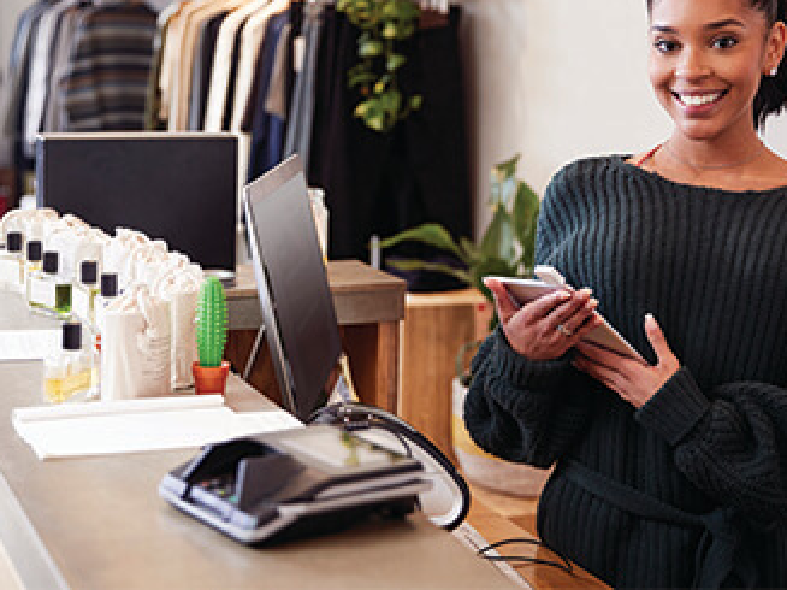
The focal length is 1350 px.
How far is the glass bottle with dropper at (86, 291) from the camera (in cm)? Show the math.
Edge pixels: (92, 259), (83, 322)
Physical size ≈ 11.0 cm
Apparent size = √((92 - 83)² + (322 - 259)²) = 64 px
Depth = focal length · physical size / apparent size = 1350 · 11.0 / 64 = 232.0 cm
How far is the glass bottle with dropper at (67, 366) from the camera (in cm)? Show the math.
Edge pixels: (67, 320), (67, 401)
Physical size ≈ 11.7 cm
Apparent size = 401 - 320 = 81 px
Depth = focal length · physical size / apparent size = 1350 · 11.7 / 81 = 195.0 cm
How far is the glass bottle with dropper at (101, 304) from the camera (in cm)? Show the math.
Edge pixels: (114, 272), (95, 353)
Physical size ≈ 12.8 cm
Apparent size = √((114 - 95)² + (353 - 272)²) = 83 px
Depth = focal length · physical size / apparent size = 1350 · 12.8 / 83 = 208.2 cm
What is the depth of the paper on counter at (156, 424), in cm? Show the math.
Edge pixels: (17, 433), (295, 417)
Physical size ≈ 37.5 cm
Apparent size = √((295 - 17)² + (433 - 417)²) = 278 px
Depth = focal length · physical size / apparent size = 1350 · 37.5 / 278 = 182.1 cm
